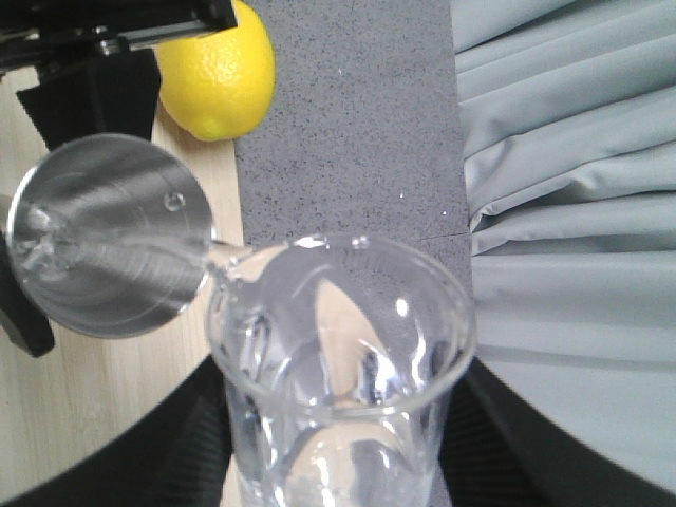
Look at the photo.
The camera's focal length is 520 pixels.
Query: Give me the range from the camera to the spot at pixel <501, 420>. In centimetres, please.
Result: 8.2
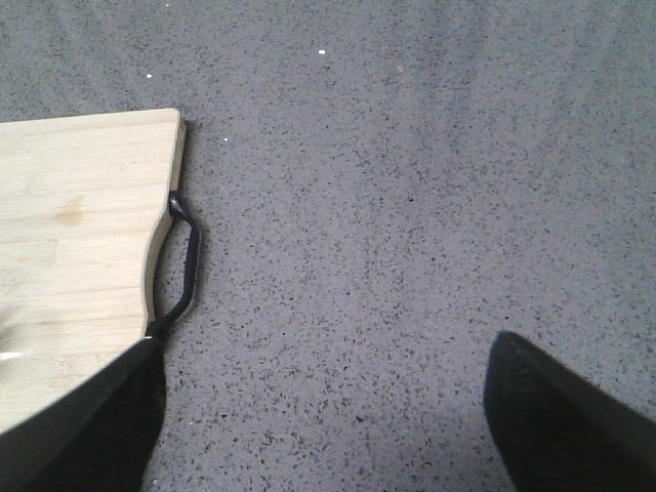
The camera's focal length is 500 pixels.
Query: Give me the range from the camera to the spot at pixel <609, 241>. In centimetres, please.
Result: 31.8
